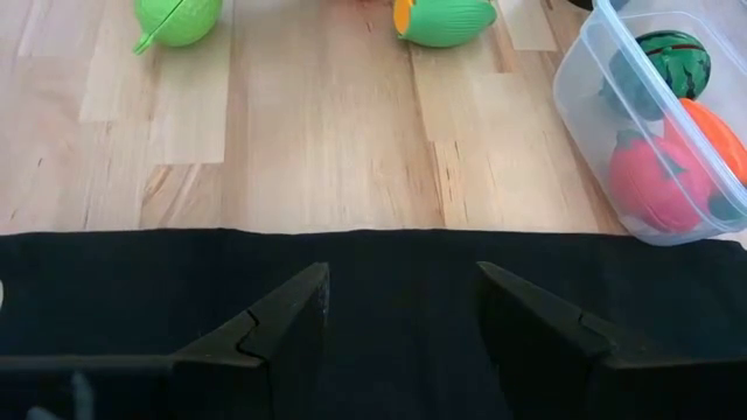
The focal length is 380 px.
[request] How far does the arm still need to advance before the fingertips are even with the tupperware? Round it. Say it as you would aloud.
[reply] Ten inches.
[request] offset fingertips→the black cloth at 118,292, gripper frame, all three axes
Round it. Say it as you would aloud.
[reply] Left five inches, down two inches, forward two inches.
[request] Which direction, up or down in its own view, must the hand go to point right at the tupperware?
[reply] Up.
[request] From the fingertips, how far forward (along the gripper axis) is the red fruit at 644,188? Round it. Say it as you would aloud.
[reply] Five inches.
[request] Where does the tupperware sit, left or right, with respect to the gripper?
[reply] Right.
[request] How far must I translate sideways so my jaws align with the red fruit at 644,188? Round it. Say it as you would aloud.
[reply] Right six inches.
